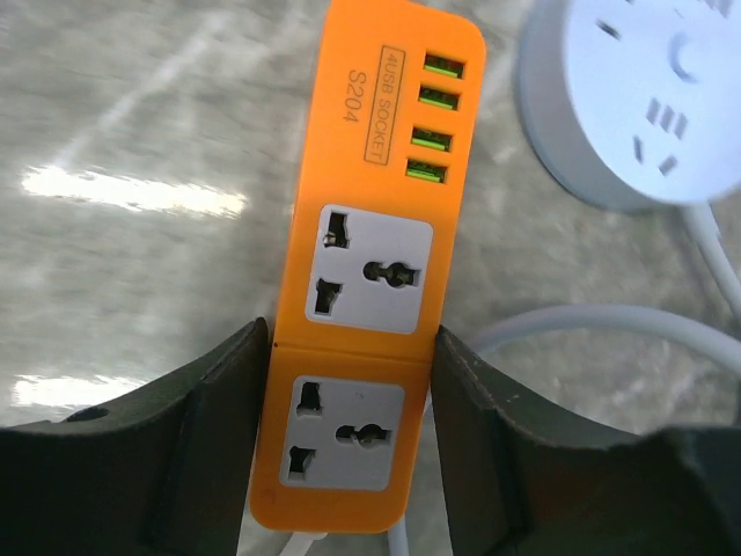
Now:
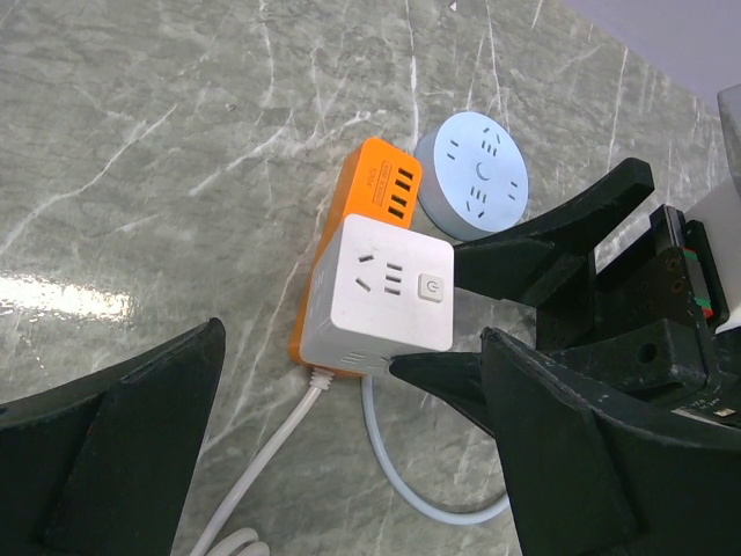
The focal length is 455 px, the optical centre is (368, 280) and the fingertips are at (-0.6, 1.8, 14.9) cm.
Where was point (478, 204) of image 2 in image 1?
[666, 142]
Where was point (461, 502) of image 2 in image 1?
out of view
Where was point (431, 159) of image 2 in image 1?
[556, 42]
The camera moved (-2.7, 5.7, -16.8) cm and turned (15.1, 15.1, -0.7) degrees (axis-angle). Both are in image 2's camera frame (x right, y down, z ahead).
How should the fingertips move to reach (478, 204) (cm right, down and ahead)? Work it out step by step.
Same point in image 1: (666, 142)
Lens distortion: small
With the camera's turn undone = (666, 142) rotated by (-15.1, -15.1, 0.7) degrees = (510, 277)
Parallax in y = 277 − 204 = 73 px
Pixels from centre = 277 − 280 = -3 px
Depth = (focal length × move down − pixels from centre × move ahead) ÷ parallax = (455 × 5.7 − (-3) × (-16.8)) ÷ 73 = (2593.5 − 50.4) ÷ 73 = 2543.1 ÷ 73 = 34.8 cm
Right of the camera = (x − centre x) × depth ÷ focal length = (478 − 368) × 34.8 ÷ 455 = 8.4 cm
Down from the camera = (y − centre y) × depth ÷ focal length = (204 − 280) × 34.8 ÷ 455 = -5.8 cm
Offset = (right, down, depth) − fingertips = (8.4, -5.8, 34.8) − (-0.6, 1.8, 14.9) = (9.0, -7.6, 19.9) cm
Between the fingers? no
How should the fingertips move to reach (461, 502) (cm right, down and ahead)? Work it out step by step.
Same point in image 1: out of view, so can't triangulate
Depth by eye ≈ 33.6 cm
Right of the camera = (x − centre x) × depth ÷ focal length = (461 − 368) × 33.6 ÷ 455 = 6.9 cm
Down from the camera = (y − centre y) × depth ÷ focal length = (502 − 280) × 33.6 ÷ 455 = 16.4 cm
Offset = (right, down, depth) − fingertips = (6.9, 16.4, 33.6) − (-0.6, 1.8, 14.9) = (7.5, 14.6, 18.7) cm
Between the fingers? no
